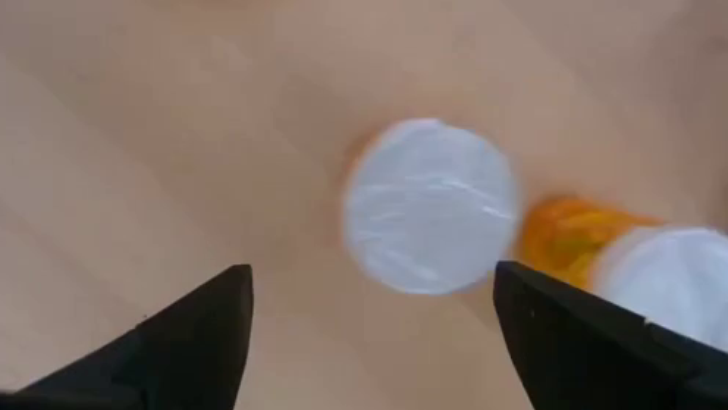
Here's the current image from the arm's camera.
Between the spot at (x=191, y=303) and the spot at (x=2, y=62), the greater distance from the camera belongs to the spot at (x=2, y=62).
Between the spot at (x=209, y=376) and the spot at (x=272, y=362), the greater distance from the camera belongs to the spot at (x=272, y=362).
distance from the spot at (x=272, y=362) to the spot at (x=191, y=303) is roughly 12.3 cm
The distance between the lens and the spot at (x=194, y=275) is 18.7 cm.
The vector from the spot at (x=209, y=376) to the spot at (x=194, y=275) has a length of 11.4 cm.
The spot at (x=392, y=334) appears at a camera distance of 19.8 cm.
